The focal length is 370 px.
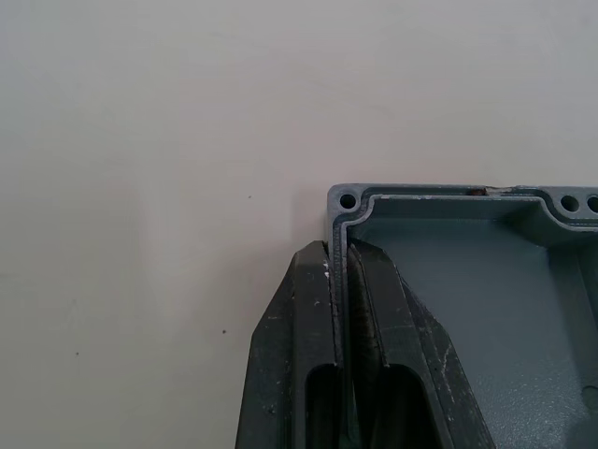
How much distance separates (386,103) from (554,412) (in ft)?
0.34

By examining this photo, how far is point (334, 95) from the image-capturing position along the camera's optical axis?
130mm

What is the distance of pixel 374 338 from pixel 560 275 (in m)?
0.07

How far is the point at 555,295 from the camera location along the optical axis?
10.0 cm

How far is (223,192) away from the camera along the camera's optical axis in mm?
116

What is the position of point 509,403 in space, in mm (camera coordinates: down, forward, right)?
(44, 89, 51)

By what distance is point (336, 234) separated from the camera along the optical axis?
8.9 cm

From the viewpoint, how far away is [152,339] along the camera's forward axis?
99 mm

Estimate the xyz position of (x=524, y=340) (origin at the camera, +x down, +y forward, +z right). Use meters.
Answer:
(0.031, 0.095, 0.059)

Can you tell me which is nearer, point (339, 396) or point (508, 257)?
point (339, 396)

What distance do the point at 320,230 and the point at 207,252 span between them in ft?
0.11

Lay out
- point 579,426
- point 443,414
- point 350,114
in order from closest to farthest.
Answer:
point 443,414 → point 579,426 → point 350,114

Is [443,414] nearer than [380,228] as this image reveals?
Yes

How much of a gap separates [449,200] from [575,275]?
45 millimetres

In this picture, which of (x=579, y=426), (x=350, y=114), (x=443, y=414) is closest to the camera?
(x=443, y=414)

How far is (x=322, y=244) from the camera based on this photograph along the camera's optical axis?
88 millimetres

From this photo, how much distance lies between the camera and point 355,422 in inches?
2.91

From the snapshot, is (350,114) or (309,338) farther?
(350,114)

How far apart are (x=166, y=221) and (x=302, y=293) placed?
0.06m

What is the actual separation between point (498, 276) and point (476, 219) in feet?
0.06

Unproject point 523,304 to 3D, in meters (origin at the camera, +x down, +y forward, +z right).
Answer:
(0.022, 0.099, 0.061)

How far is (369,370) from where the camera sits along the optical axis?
0.06 m

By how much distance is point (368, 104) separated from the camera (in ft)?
0.43
